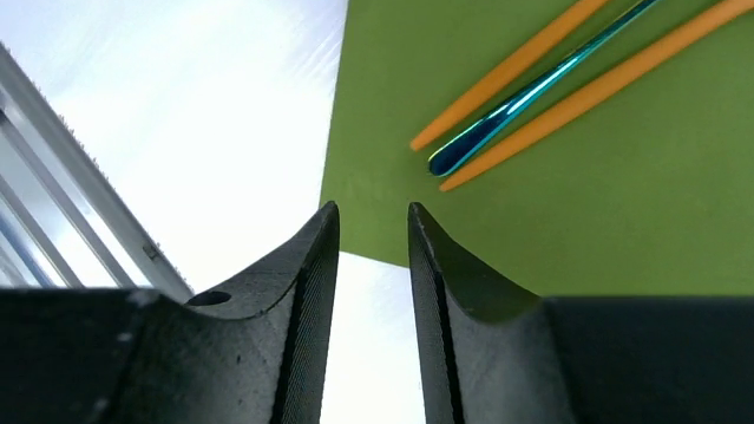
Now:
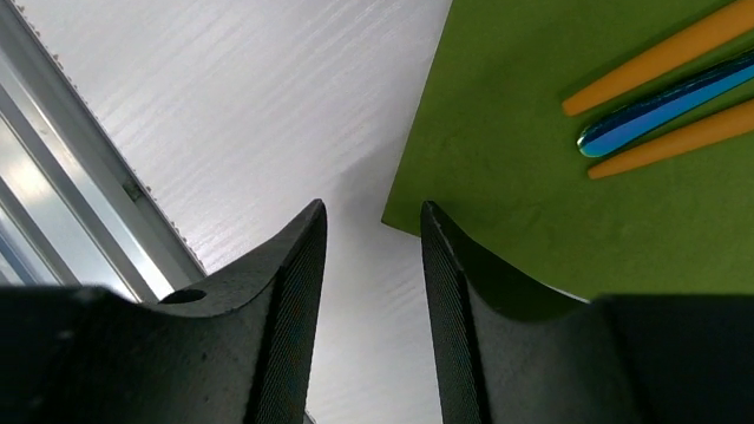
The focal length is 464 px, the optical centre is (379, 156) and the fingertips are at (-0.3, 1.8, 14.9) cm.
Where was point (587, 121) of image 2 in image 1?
[431, 151]
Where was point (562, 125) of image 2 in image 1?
[416, 158]
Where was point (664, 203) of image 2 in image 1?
[495, 201]
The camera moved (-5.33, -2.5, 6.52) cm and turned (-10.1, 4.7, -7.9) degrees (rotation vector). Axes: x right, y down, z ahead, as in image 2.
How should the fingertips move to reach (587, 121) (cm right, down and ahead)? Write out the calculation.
Match in image 1: (431, 151)
Lens distortion: small
With the camera's turn undone = (431, 151) rotated by (10.1, -4.7, 7.9) degrees = (399, 73)
Shift in x = 399 - 587 = -188 px
Pixels from centre = 399 - 379 = 20 px
Depth = (focal length × move right - pixels from centre × move ahead) / shift = (464 × (-5.33) - 20 × 6.52) / (-188) = (-2473.12 - 130.4) / (-188) = -2603.52 / (-188) = 13.8 cm
Right of the camera = (x - centre x) × depth / focal length = (587 - 379) × 13.8 / 464 = 6.2 cm
Down from the camera = (y - centre y) × depth / focal length = (121 - 156) × 13.8 / 464 = -1.0 cm
Offset = (right, down, depth) - fingertips = (6.2, -1.0, 13.8) - (-0.3, 1.8, 14.9) = (6.5, -2.8, -1.1) cm
Is that point where the fingertips would close? no
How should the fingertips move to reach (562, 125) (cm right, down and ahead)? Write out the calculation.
Match in image 1: (416, 158)
Lens distortion: small
With the camera's turn undone = (416, 158) rotated by (10.1, -4.7, 7.9) degrees = (383, 78)
Shift in x = 383 - 562 = -179 px
Pixels from centre = 383 - 379 = 4 px
Depth = (focal length × move right - pixels from centre × move ahead) / shift = (464 × (-5.33) - 4 × 6.52) / (-179) = (-2473.12 - 26.08) / (-179) = -2499.2 / (-179) = 14.0 cm
Right of the camera = (x - centre x) × depth / focal length = (562 - 379) × 14.0 / 464 = 5.5 cm
Down from the camera = (y - centre y) × depth / focal length = (125 - 156) × 14.0 / 464 = -0.9 cm
Offset = (right, down, depth) - fingertips = (5.5, -0.9, 14.0) - (-0.3, 1.8, 14.9) = (5.8, -2.7, -0.9) cm
Is that point where the fingertips would close? no
